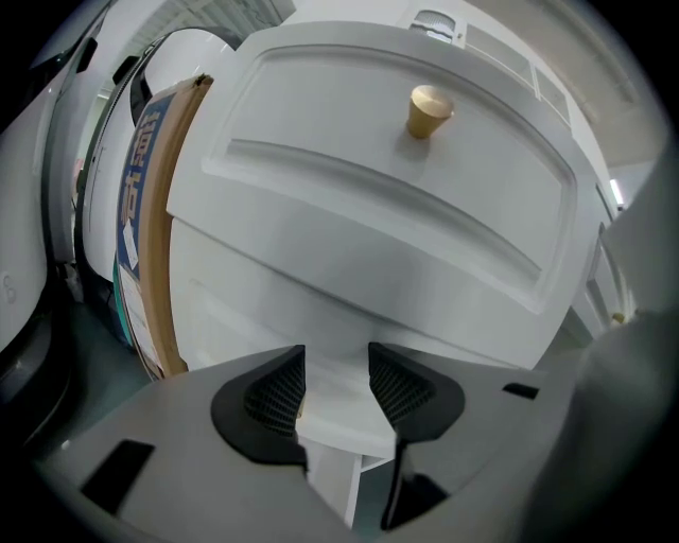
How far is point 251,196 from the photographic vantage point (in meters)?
0.088

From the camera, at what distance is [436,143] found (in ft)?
0.213

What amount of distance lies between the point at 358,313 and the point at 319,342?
3.9cm

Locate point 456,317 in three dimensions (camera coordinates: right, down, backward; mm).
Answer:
(71, 29, -82)

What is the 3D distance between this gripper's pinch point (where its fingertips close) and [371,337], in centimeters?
1.6

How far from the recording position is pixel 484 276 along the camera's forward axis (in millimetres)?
76

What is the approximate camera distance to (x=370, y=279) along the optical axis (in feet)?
0.284

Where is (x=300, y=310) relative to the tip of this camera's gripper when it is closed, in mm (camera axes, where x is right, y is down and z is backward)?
(-36, -25, -1)

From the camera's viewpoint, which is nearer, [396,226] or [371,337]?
[396,226]

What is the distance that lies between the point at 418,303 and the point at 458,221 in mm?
51

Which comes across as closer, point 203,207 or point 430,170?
point 430,170

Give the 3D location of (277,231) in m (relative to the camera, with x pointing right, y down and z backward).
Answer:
(-0.036, -0.023, -0.090)

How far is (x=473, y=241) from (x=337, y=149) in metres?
0.091

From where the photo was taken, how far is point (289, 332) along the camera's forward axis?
4.63 inches

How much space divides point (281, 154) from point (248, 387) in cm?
12.0

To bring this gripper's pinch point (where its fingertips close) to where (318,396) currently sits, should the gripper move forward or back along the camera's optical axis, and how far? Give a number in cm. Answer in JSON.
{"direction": "forward", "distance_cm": 2.0}

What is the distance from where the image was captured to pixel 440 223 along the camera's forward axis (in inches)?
3.01

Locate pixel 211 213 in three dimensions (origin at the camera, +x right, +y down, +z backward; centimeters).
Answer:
(-9.2, -4.1, -9.5)

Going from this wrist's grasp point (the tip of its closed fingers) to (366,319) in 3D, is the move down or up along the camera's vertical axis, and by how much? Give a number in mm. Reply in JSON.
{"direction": "up", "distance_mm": 20}

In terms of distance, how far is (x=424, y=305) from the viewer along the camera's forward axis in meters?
0.084

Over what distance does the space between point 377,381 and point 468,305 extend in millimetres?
72

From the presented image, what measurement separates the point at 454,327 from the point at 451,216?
0.065 metres

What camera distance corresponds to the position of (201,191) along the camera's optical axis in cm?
9.3

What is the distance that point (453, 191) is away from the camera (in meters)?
0.069

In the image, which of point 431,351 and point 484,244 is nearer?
point 484,244
